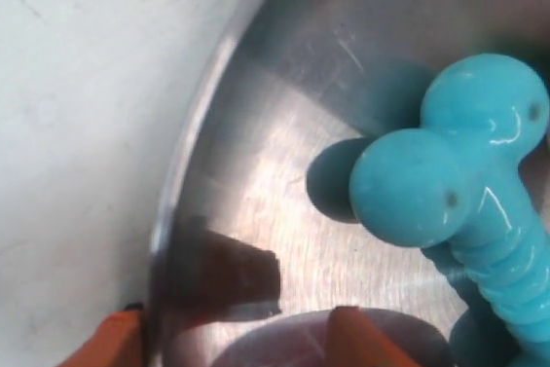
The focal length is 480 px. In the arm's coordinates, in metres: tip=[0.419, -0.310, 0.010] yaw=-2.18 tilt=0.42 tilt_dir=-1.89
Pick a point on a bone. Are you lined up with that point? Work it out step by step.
Bone: at (453, 175)
Where the gripper would land: (228, 323)
Offset right in the picture ≈ 0.047 m
Offset up in the picture ≈ 0.040 m
Picture right, in the arm's axes = (cos(yaw), sin(yaw)) = (cos(-2.18), sin(-2.18)) = (-0.572, -0.820)
Picture up, in the arm's axes = (-sin(yaw), cos(yaw)) = (0.820, -0.572)
Move = offset right · picture right + offset up · picture up = 0.047 · (-0.572, -0.820) + 0.040 · (0.820, -0.572) = (0.006, -0.061) m
Goal = tip + move = (0.419, -0.310) + (0.006, -0.061) = (0.425, -0.371) m
Distance to move = √(0.006² + (-0.061)²) = 0.061 m
Lined up (within 0.02 m)? 0.061 ≥ 0.02, so no
